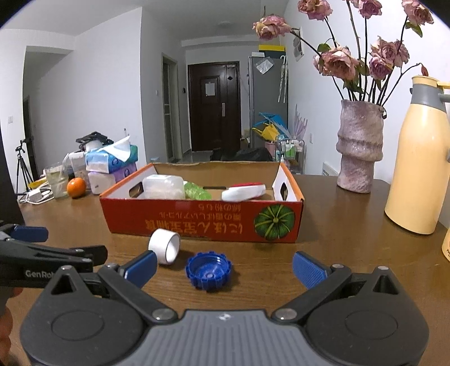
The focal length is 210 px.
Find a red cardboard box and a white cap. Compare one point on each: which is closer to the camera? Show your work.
Red cardboard box: at (269, 218), depth ~ 28.8 cm
White cap: at (164, 241), depth ~ 24.8 cm
Depths: 24.8 < 28.8
Closer: white cap
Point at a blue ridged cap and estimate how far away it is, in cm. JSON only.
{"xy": [208, 271], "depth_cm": 25.0}
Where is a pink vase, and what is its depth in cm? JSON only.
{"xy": [360, 142], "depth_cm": 42.1}
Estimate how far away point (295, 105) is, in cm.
225.5
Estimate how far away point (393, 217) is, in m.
0.333
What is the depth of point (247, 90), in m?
4.156
